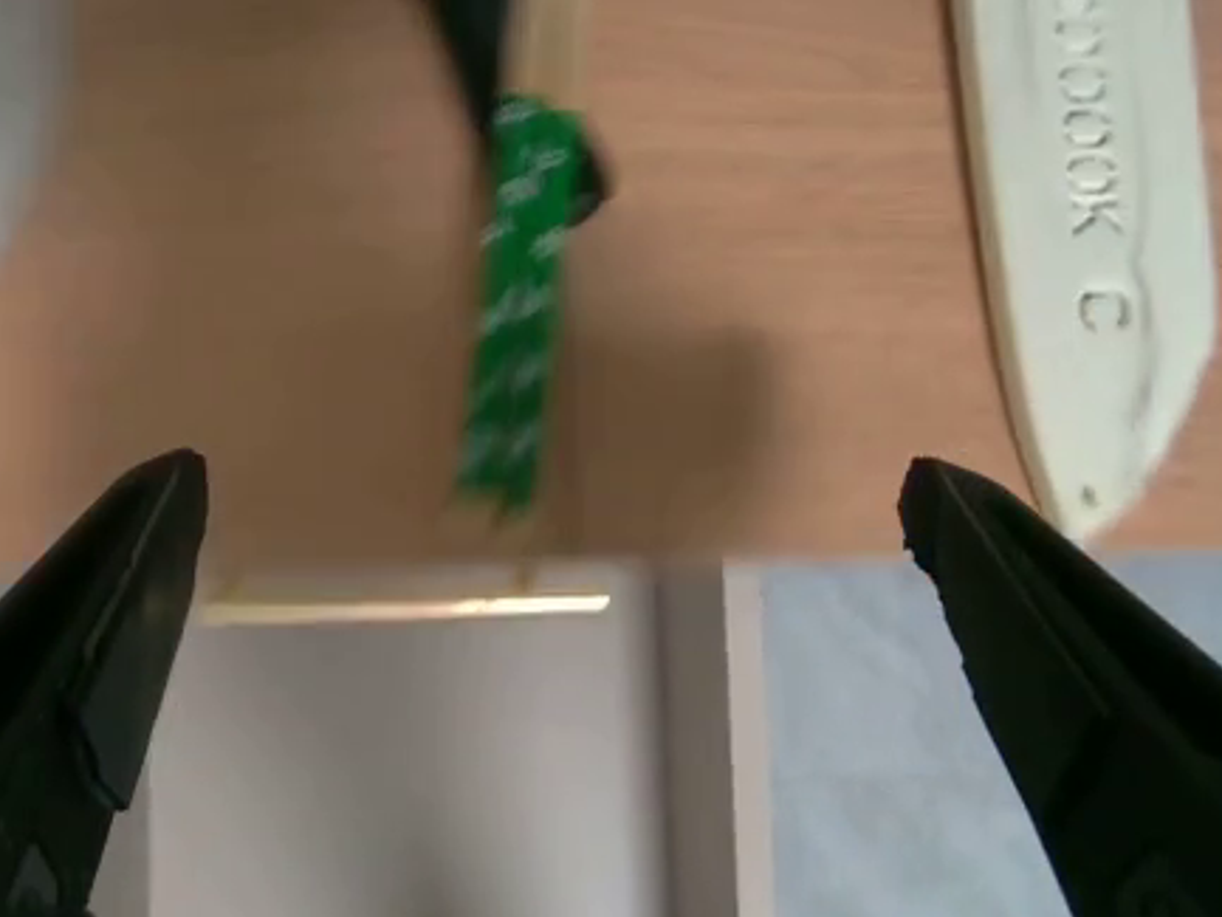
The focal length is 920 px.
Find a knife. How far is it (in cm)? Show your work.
Position in the image: (1090, 252)
Opposite edges: (983, 274), (1214, 250)
Apparent size = sqrt((1214 - 983)**2 + (274 - 250)**2) = 232 px
Actual size ~ 5.3 cm
Distance = focal length * actual size / apparent size = 920 * 5.3 / 232 = 21.0 cm
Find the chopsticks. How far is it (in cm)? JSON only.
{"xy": [515, 365], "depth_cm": 18.7}
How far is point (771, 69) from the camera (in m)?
0.195
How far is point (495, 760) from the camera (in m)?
0.585
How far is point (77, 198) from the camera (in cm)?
18.6
